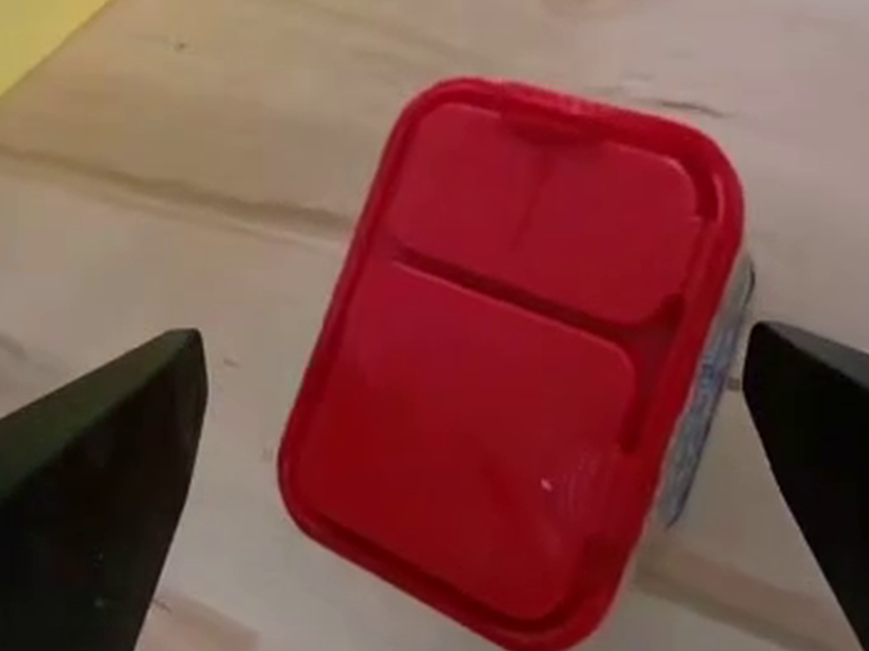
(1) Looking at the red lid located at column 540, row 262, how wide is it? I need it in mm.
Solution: 45 millimeters
